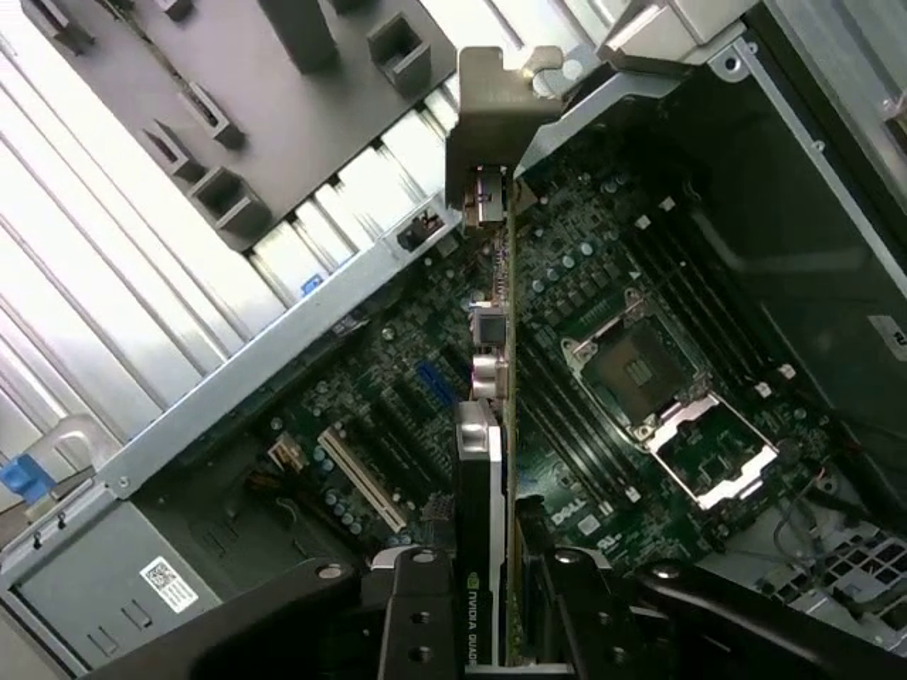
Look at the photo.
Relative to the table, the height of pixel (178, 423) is 169 millimeters.
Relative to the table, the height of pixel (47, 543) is 170 millimeters.
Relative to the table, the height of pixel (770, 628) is 325 millimeters.
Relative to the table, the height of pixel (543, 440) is 18 millimeters.
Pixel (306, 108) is 0 millimeters above the table.
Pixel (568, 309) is 23 millimeters above the table.
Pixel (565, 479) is 18 millimeters above the table.
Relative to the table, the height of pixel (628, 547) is 16 millimeters.
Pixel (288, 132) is 0 millimeters above the table.
